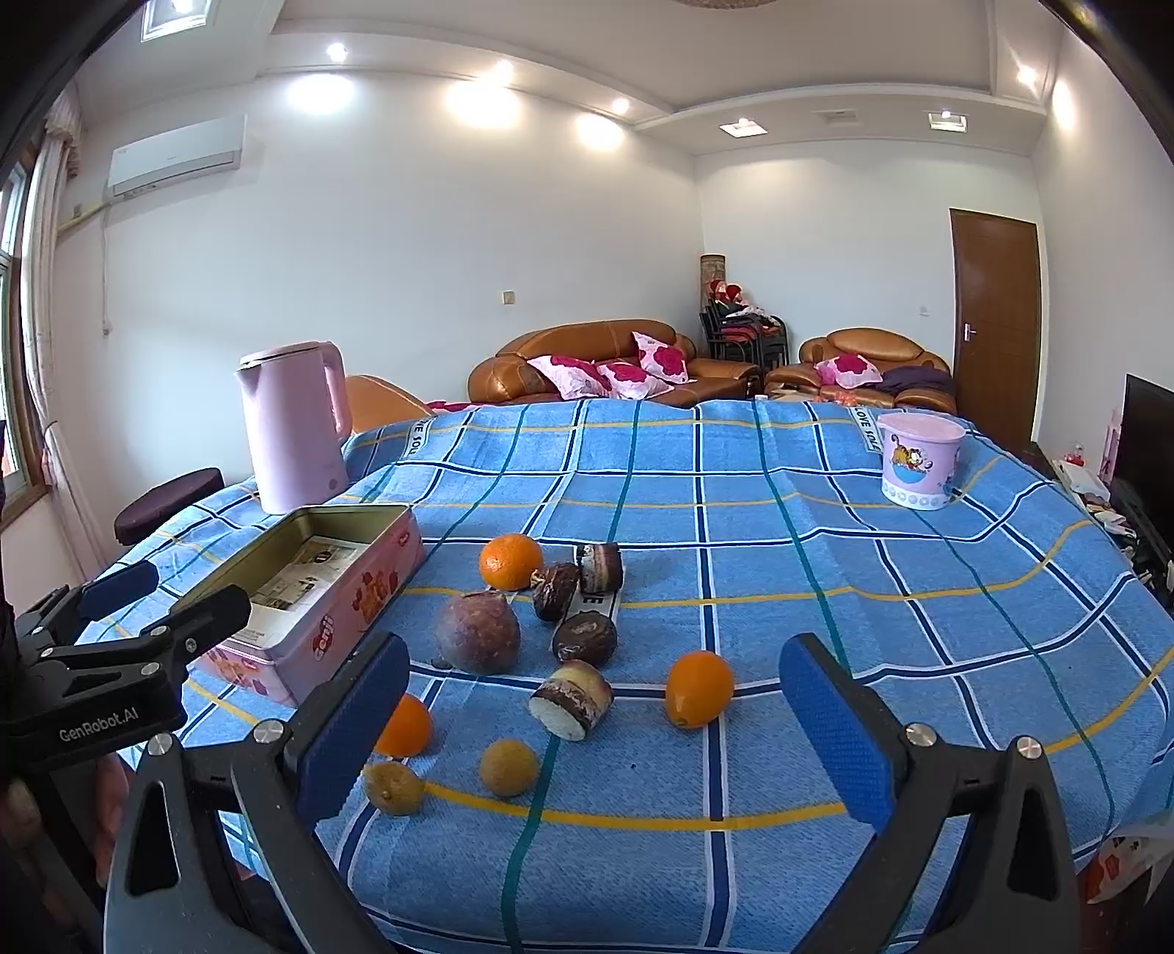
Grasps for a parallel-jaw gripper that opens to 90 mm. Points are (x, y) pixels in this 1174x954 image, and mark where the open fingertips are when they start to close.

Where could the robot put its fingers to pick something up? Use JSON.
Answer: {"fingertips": [[431, 666], [530, 628]]}

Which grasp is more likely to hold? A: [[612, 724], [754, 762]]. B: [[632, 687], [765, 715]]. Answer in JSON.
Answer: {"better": "B", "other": "misses"}

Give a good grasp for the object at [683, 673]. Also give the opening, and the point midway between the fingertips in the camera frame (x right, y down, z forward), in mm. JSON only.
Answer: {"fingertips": [[644, 697], [751, 705]], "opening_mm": 54, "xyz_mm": [52, 98, 204]}

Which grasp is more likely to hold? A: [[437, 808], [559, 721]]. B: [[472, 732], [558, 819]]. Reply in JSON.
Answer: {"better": "B", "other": "blocked"}

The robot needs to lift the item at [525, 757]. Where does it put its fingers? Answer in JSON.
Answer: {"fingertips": [[482, 743], [544, 805]]}

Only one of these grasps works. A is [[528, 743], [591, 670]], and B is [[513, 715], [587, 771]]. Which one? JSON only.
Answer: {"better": "A", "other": "slips"}

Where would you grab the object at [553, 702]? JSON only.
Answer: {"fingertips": [[522, 684], [643, 740]]}

